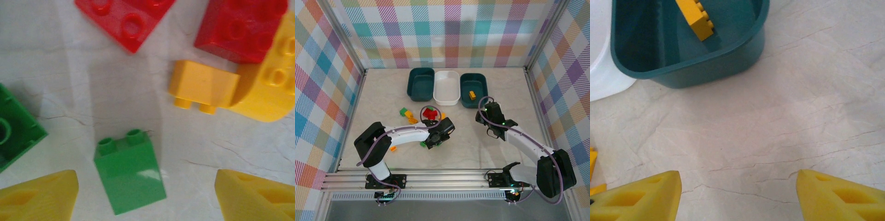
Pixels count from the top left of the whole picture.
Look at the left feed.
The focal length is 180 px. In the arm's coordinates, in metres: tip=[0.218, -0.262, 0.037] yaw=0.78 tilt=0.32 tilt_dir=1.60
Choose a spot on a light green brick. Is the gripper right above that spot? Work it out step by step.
Light green brick: at (130, 171)
Where the gripper would land: (144, 174)
Gap right in the image ≈ -0.008 m
Gap up in the image ≈ 0.002 m
Image right, in the arm's axes = (cos(yaw), sin(yaw)) = (cos(0.78), sin(0.78)) = (0.711, 0.703)
Image up, in the arm's axes = (-sin(yaw), cos(yaw)) = (-0.703, 0.711)
Move = gap right × image right + gap up × image up = -0.008 × (0.711, 0.703) + 0.002 × (-0.703, 0.711) = (-0.007, -0.004) m
Goal = tip + move = (0.218, -0.262) + (-0.007, -0.004) = (0.211, -0.266) m
Length of the move = √((-0.007)² + (-0.004)²) = 0.008 m
Lined up (within 0.02 m)? 0.008 < 0.02, so yes
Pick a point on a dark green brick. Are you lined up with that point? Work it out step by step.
Dark green brick: at (14, 129)
Where the gripper would land: (144, 174)
Gap right in the image ≈ -0.062 m
Gap up in the image ≈ 0.027 m
Image right, in the arm's axes = (cos(yaw), sin(yaw)) = (cos(0.78), sin(0.78)) = (0.711, 0.703)
Image up, in the arm's axes = (-sin(yaw), cos(yaw)) = (-0.703, 0.711)
Move = gap right × image right + gap up × image up = -0.062 × (0.711, 0.703) + 0.027 × (-0.703, 0.711) = (-0.063, -0.024) m
Goal = tip + move = (0.218, -0.262) + (-0.063, -0.024) = (0.155, -0.286) m
Length of the move = √((-0.063)² + (-0.024)²) = 0.067 m
Lined up (within 0.02 m)? 0.067 ≥ 0.02, so no
